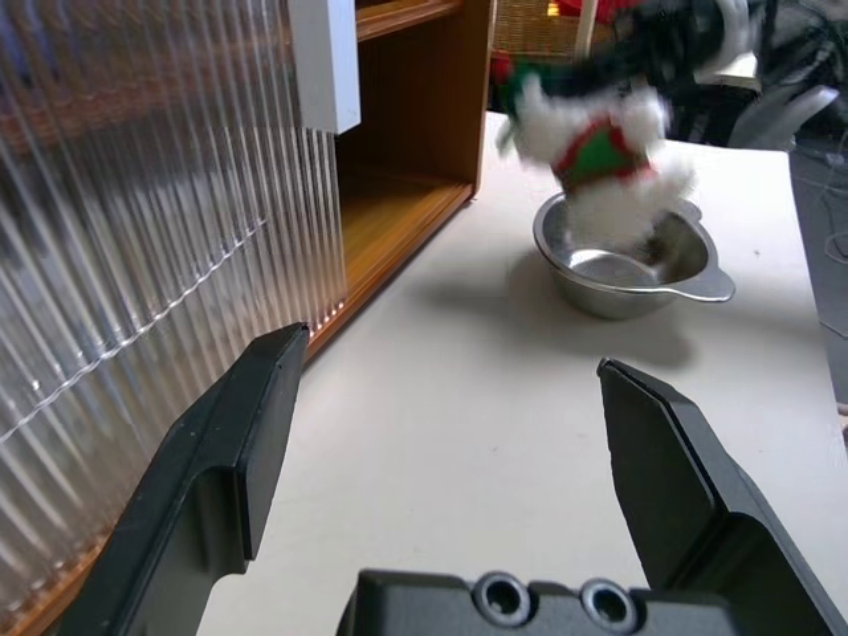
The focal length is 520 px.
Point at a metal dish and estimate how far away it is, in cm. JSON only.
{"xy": [684, 261], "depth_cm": 33.6}
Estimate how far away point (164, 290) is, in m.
0.183
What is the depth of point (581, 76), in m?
0.309
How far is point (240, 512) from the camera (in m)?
0.070
